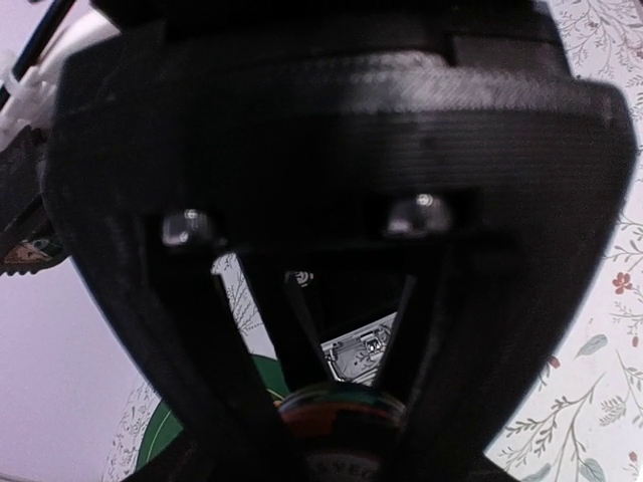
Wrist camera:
For the point at (242, 286) and the point at (556, 124), which is farther from the camera?
Options: the point at (242, 286) | the point at (556, 124)
the point at (242, 286)

Verify: the point at (336, 338) has smaller depth from the camera than the point at (59, 408).
Options: No | Yes
Yes

The point at (237, 315) nearer to the lens than the point at (404, 85)?
Options: No | Yes
No

I'm wondering how far the point at (576, 230) is from the point at (336, 338).
Options: 15.2 cm | 29.0 cm
29.0 cm

